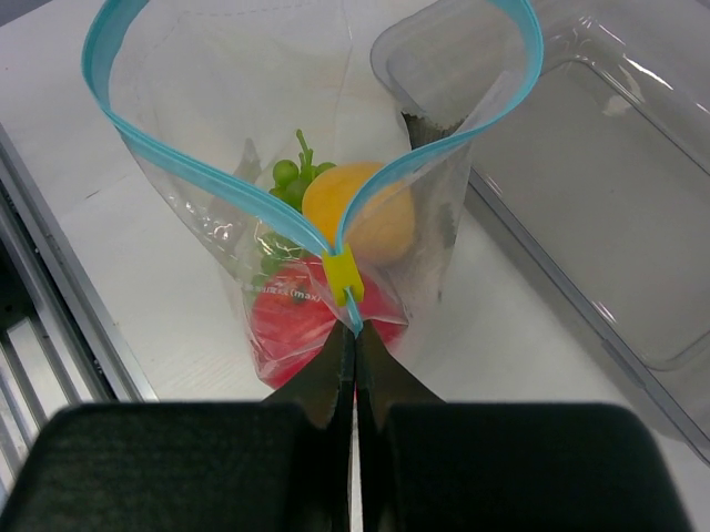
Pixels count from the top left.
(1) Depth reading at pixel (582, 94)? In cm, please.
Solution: 44.4 centimeters
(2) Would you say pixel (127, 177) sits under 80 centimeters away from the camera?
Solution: yes
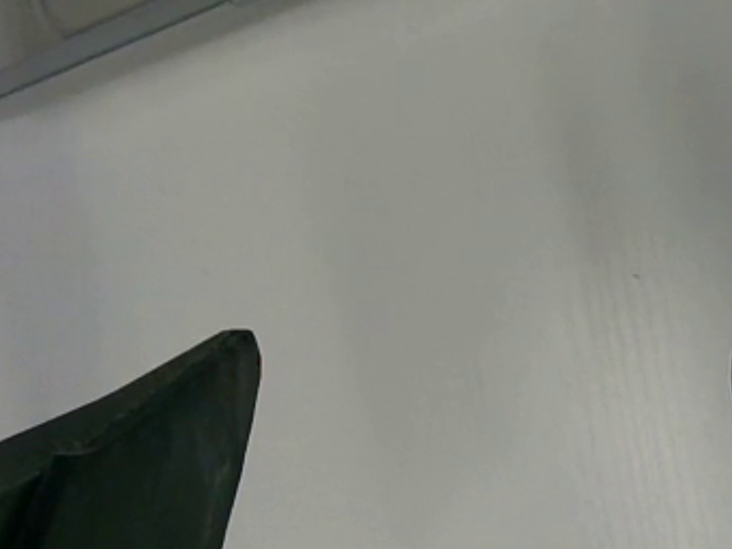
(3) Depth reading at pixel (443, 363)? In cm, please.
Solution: 34.3 centimeters
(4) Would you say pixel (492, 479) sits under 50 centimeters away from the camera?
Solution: yes
